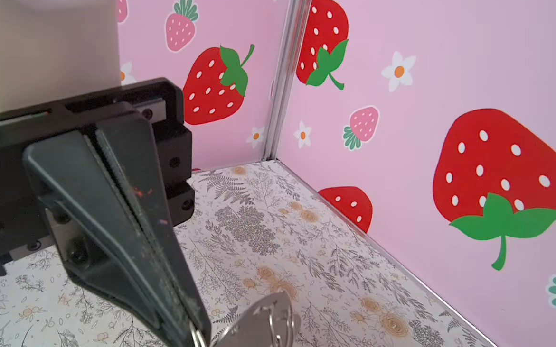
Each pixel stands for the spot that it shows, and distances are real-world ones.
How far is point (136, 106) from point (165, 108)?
0.58 inches

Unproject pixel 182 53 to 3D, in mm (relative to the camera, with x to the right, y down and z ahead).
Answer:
(-210, -242, 692)

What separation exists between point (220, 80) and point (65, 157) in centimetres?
71.0

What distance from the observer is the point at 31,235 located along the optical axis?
117 millimetres

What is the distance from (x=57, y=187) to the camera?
0.298 feet

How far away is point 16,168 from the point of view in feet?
0.313

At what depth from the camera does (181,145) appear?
0.156 metres

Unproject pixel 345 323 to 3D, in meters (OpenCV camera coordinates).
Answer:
(0.099, 0.216, 0.498)

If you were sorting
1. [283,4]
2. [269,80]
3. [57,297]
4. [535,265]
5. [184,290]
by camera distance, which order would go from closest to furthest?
[184,290] → [57,297] → [535,265] → [283,4] → [269,80]

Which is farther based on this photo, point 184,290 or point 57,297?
point 57,297

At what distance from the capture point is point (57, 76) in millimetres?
113

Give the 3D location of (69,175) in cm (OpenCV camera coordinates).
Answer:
(-6.8, 0.0, 9.4)

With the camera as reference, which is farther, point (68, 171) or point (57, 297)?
point (57, 297)

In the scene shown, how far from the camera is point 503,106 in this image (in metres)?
0.539

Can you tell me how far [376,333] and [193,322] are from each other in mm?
480

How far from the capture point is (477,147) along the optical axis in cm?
56.6

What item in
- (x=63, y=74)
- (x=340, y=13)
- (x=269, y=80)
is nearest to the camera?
(x=63, y=74)

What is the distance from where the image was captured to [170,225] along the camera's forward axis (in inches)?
3.95

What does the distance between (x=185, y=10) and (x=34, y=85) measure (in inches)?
24.56

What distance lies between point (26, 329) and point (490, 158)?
703 mm

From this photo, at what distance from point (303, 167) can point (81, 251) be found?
76.2cm

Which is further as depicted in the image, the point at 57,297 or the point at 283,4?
the point at 283,4

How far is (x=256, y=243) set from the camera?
0.602m
